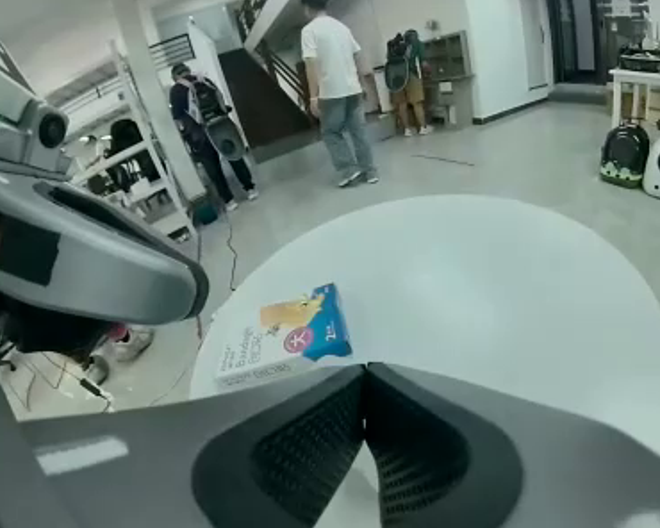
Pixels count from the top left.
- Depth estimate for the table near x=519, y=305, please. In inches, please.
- About 9.5 inches from the camera.
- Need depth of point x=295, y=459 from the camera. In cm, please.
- That's 7.5 centimeters.
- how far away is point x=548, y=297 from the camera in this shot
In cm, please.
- Its depth is about 23.2 centimeters.
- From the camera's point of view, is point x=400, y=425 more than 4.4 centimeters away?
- Yes.
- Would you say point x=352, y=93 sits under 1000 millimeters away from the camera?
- No.
